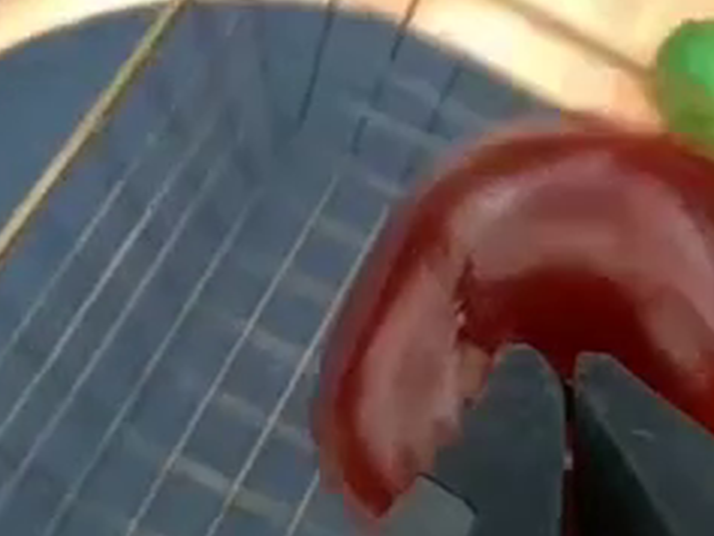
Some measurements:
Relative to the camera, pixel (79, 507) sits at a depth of 0.37 m.
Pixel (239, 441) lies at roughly 0.38 m from the camera.
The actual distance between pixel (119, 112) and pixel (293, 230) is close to 0.09 m.
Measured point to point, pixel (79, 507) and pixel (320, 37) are 0.22 m apart.
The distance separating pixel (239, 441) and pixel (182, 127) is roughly 0.13 m.
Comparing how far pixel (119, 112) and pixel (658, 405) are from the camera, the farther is pixel (119, 112).
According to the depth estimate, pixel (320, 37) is 0.45 m from the camera.
